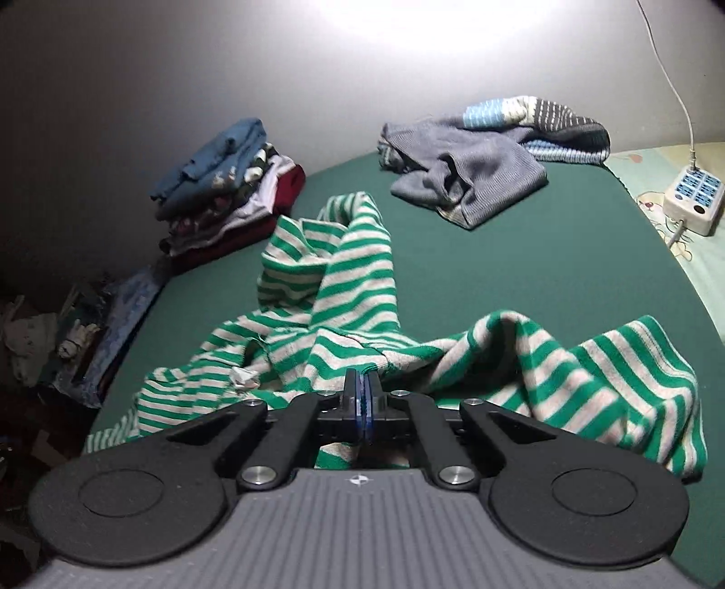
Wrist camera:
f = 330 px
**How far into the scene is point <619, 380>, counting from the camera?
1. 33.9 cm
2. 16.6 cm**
2. 16.6 cm

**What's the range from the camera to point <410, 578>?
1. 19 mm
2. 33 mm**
2. 33 mm

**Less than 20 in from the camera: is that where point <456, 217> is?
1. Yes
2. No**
1. Yes

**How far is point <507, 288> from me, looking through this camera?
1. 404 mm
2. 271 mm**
2. 271 mm

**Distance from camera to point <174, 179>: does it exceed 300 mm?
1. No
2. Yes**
2. Yes

